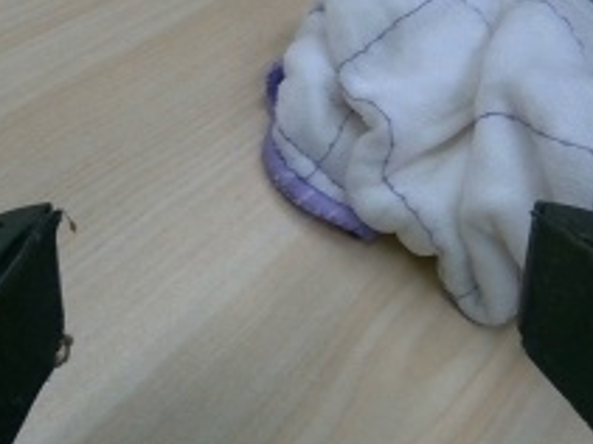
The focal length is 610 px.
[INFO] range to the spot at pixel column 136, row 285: 14.5 centimeters.
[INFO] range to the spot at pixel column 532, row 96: 14.2 centimeters.
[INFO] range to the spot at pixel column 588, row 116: 13.8 centimeters.
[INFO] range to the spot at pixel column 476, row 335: 16.2 centimeters.
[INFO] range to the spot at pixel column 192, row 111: 18.0 centimeters.
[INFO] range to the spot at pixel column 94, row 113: 17.0 centimeters.
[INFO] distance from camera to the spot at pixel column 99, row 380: 13.1 centimeters.
